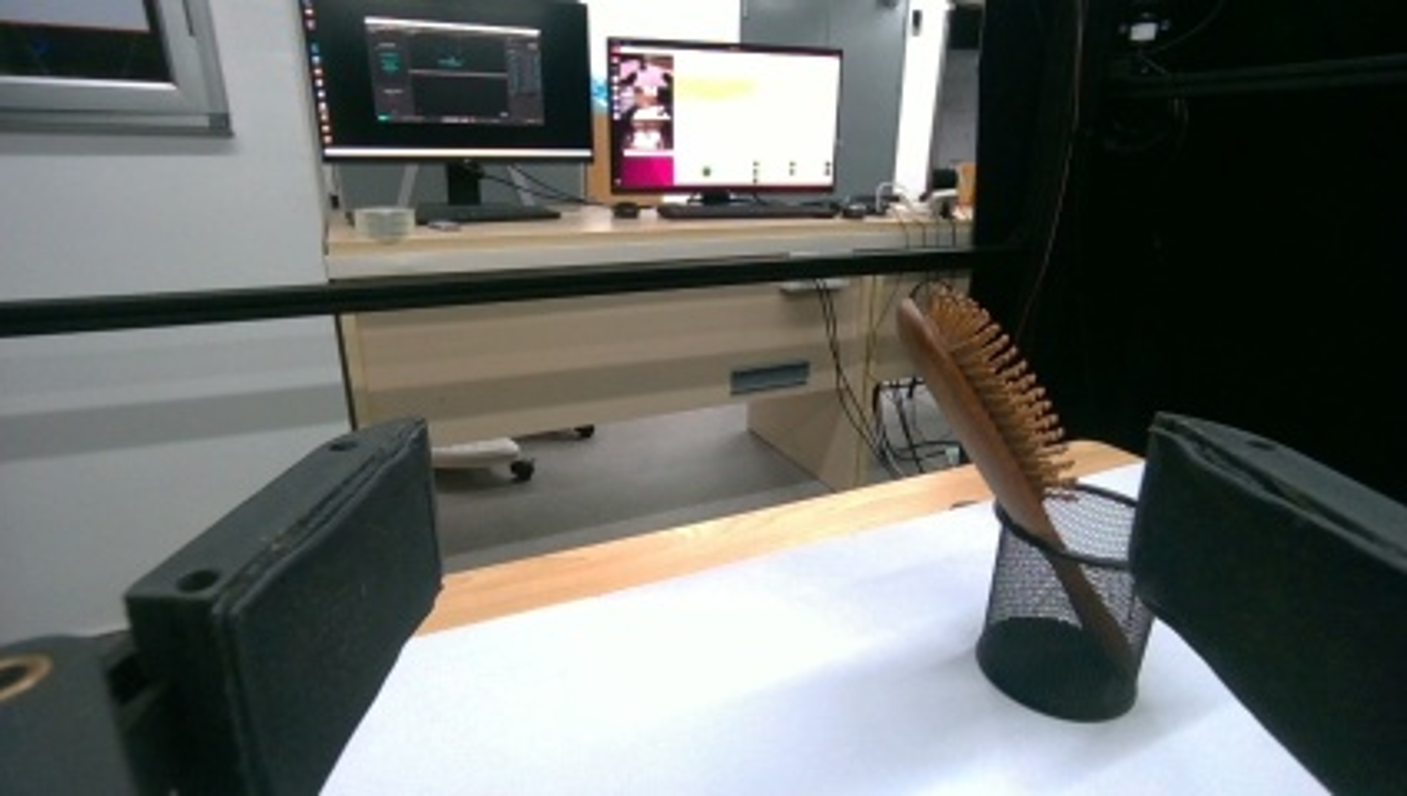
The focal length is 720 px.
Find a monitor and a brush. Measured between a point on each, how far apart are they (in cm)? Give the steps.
Monitor: pixel (725, 107), depth ≈ 180.3 cm
Brush: pixel (990, 393), depth ≈ 32.6 cm
Offset in the image plane ≈ 73.0 cm
Depth offset = 180.3 − 32.6 = 147.7 cm
Straight-line distance = √(offset in the image plane² + depth offset²) = √(73.0² + 147.7²) = 164.8 cm
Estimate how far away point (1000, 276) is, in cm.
156.3
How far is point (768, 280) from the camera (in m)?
1.270
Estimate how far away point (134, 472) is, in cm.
121.9
